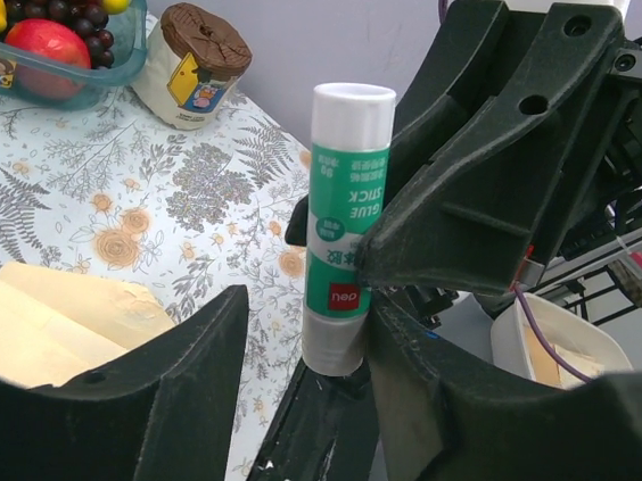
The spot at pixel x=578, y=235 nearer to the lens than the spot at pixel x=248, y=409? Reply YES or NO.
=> YES.
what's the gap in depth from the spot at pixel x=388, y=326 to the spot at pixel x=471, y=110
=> 6.4 centimetres.
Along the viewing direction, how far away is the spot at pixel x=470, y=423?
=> 5.2 centimetres.
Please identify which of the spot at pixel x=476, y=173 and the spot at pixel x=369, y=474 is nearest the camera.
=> The spot at pixel x=476, y=173.
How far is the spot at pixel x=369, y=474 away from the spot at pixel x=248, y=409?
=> 16.4 centimetres.
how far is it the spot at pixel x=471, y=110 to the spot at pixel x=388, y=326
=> 10.3 centimetres.
